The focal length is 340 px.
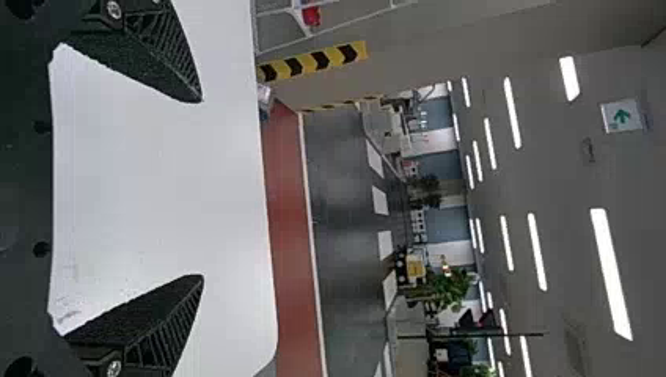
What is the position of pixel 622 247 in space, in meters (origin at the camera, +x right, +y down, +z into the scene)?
(2.601, 0.552, 3.088)

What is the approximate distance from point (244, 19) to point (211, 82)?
192 mm

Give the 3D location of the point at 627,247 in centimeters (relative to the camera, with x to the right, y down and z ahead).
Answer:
(259.4, 54.1, 302.9)

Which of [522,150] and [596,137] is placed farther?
[522,150]

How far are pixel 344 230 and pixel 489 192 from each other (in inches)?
260.00

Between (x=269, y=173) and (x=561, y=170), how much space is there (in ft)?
12.383

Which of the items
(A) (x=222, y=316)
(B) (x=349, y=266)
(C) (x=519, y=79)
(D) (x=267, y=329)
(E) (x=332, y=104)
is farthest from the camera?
(C) (x=519, y=79)

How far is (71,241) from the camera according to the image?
250 millimetres

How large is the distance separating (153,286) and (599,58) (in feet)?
12.874

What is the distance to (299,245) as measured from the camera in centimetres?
301.0

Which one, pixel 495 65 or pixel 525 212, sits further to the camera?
pixel 525 212

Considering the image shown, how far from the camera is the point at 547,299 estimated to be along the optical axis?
5.583 metres

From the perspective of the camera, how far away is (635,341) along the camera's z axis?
312.3 cm

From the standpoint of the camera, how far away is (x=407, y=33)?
2086 mm

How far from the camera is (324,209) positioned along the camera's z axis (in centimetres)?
385.8

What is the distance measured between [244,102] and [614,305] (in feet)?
13.762

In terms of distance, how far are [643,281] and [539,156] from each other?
2.587 metres

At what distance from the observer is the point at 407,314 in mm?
8584

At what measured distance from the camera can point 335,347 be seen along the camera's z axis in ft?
11.458

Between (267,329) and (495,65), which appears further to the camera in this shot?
(495,65)

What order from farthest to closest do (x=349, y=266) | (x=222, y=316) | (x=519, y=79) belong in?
(x=519, y=79), (x=349, y=266), (x=222, y=316)

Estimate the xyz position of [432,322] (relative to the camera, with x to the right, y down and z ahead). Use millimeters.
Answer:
(2669, 3833, 9590)

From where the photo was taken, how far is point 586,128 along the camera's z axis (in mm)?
3485
